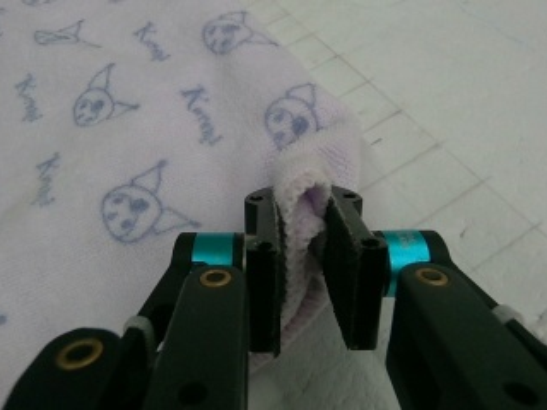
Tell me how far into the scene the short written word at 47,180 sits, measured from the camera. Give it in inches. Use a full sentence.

The camera is separated from the short written word at 47,180 by 4.9 in.

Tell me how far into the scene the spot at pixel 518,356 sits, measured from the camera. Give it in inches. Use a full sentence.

The camera is separated from the spot at pixel 518,356 by 2.0 in.

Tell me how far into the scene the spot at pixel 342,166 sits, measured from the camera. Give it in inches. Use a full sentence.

The camera is separated from the spot at pixel 342,166 by 4.2 in.

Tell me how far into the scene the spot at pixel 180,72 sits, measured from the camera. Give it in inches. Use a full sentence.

The camera is separated from the spot at pixel 180,72 by 5.9 in.

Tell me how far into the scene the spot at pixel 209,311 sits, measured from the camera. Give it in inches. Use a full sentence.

The camera is separated from the spot at pixel 209,311 by 2.4 in.

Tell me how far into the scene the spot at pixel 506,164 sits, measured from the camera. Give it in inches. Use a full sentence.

The camera is separated from the spot at pixel 506,164 by 4.8 in.

